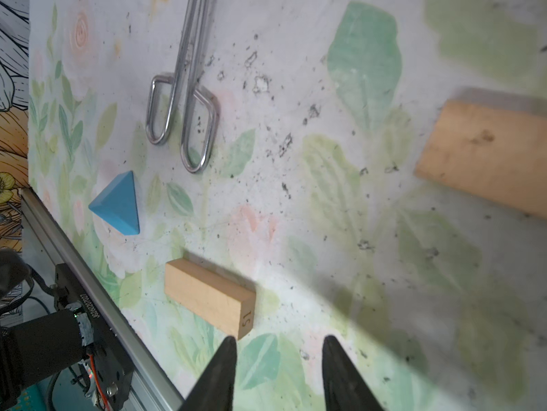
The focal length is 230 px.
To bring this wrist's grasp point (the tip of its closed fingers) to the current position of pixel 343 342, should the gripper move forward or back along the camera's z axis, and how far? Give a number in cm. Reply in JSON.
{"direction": "forward", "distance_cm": 2.3}

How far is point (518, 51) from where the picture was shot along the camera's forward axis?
0.254ft

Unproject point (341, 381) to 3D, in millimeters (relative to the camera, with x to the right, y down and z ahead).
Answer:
(20, 48, 65)

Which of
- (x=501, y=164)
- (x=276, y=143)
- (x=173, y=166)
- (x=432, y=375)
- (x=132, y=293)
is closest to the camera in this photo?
(x=501, y=164)

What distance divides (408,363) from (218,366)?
3.32 inches

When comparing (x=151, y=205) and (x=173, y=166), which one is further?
(x=151, y=205)

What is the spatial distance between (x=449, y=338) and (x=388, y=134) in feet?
0.271

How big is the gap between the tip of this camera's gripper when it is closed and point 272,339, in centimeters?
5.2

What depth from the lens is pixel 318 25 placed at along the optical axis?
0.115 m

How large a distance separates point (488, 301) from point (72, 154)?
39.5 centimetres

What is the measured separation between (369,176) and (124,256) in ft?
0.798

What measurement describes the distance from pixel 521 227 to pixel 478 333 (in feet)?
0.133

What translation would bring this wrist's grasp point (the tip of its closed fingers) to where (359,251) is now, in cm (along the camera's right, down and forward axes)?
(4.0, -3.4, 1.7)

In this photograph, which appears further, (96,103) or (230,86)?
(96,103)

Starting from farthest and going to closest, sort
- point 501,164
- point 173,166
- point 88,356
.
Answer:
point 88,356, point 173,166, point 501,164

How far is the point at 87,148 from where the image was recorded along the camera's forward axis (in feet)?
0.875

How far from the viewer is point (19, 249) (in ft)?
1.522

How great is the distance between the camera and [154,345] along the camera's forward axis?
0.706 ft

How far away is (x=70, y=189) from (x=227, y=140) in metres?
0.276

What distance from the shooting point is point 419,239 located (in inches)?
3.72

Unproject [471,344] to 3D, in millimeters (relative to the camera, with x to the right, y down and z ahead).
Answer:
(78, 51, 86)

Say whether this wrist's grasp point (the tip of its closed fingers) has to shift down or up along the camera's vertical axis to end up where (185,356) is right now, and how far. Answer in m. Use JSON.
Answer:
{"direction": "down", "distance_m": 0.063}

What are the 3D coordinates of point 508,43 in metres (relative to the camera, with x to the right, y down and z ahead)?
(0.080, -0.051, 0.079)

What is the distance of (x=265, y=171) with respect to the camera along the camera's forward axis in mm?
136

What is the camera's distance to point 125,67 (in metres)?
0.212

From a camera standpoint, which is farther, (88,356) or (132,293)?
(88,356)

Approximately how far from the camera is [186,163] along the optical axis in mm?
168
